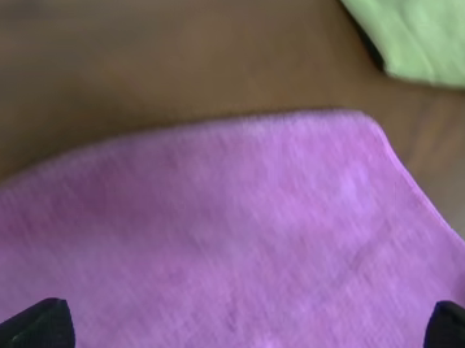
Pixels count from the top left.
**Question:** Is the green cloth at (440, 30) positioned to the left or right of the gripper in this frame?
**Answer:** right

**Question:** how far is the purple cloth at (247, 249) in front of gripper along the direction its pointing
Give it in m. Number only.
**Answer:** 0.139

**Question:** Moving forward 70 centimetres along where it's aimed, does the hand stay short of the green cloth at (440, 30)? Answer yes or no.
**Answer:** No

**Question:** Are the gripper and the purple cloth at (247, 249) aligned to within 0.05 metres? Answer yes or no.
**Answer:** No

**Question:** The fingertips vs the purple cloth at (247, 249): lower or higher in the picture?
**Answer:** Lower

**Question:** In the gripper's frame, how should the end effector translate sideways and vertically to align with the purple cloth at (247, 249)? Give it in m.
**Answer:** 0.001 to the right, 0.083 down

